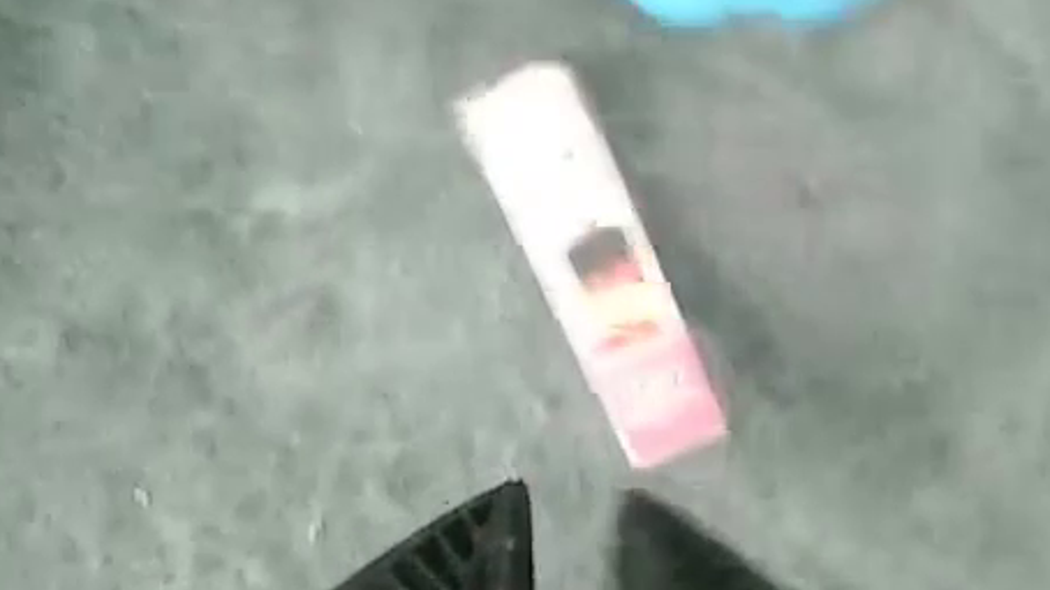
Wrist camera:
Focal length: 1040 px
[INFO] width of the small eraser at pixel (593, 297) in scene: 0.018 metres
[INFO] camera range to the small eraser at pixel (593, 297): 0.157 metres
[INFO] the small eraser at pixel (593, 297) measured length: 0.066 metres
